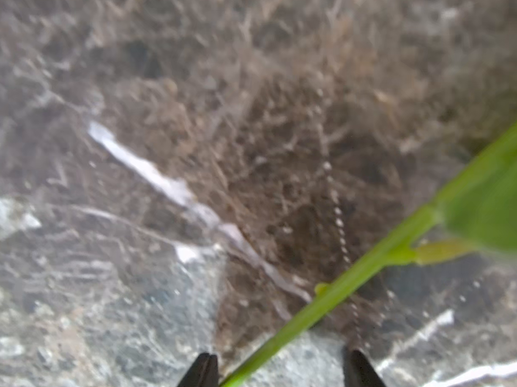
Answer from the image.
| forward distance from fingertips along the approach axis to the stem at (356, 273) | 0.7 centimeters |
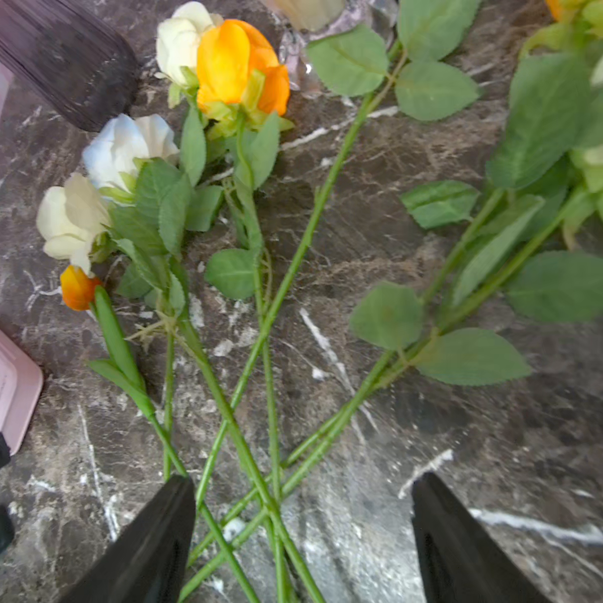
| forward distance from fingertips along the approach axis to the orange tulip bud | 21.4 centimeters |
